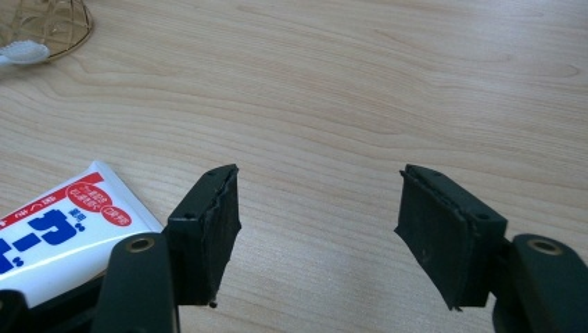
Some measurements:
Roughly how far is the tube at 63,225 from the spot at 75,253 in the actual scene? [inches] 0.6 inches
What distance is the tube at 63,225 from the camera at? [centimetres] 13.4 centimetres
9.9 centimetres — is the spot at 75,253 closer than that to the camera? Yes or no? no
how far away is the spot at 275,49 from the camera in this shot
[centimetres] 22.4 centimetres
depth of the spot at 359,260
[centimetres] 14.2 centimetres
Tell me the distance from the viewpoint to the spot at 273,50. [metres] 0.224 metres
